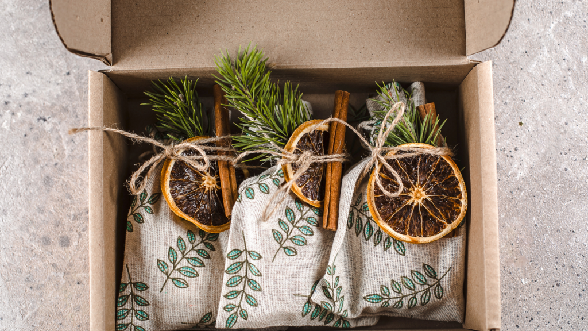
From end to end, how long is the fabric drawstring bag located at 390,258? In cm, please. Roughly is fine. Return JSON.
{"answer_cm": 13}

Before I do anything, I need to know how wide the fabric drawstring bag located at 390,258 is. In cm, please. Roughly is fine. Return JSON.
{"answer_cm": 9}

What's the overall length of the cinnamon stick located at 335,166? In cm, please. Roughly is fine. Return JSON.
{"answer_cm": 8}

